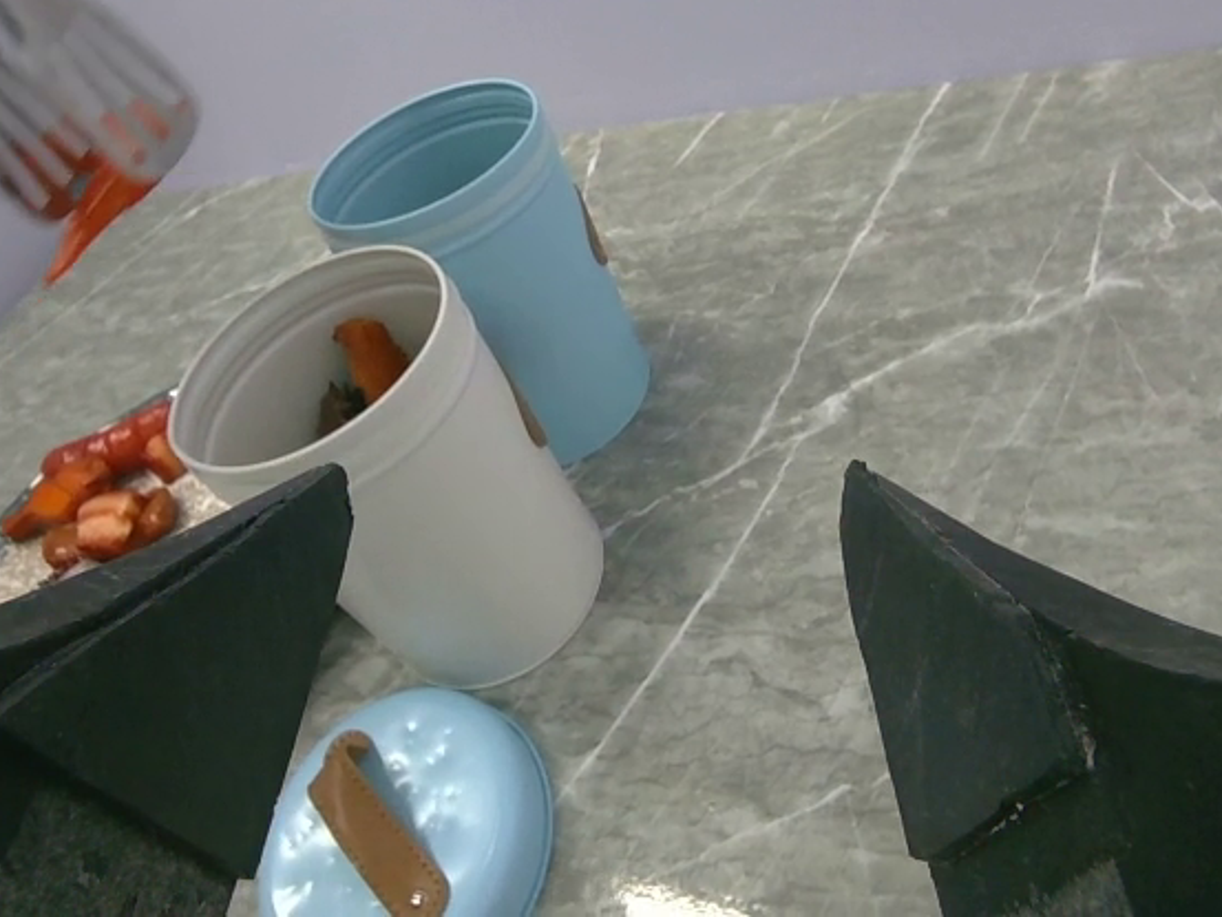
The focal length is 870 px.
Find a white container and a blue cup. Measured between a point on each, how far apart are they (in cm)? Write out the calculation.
White container: at (473, 573), depth ≈ 31.5 cm
Blue cup: at (538, 277), depth ≈ 36.5 cm
Gap across the image ≈ 11.5 cm
Depth gap = 36.5 - 31.5 = 5.0 cm
Distance = √(gap across the image² + depth gap²) = √(11.5² + 5.0²) = 12.5 cm
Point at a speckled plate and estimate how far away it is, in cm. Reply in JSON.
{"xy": [7, 568], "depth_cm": 49.3}
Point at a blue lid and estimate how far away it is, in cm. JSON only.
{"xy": [467, 783], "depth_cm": 30.5}
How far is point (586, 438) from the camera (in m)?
0.424
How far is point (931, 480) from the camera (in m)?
0.359
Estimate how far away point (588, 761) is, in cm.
32.4
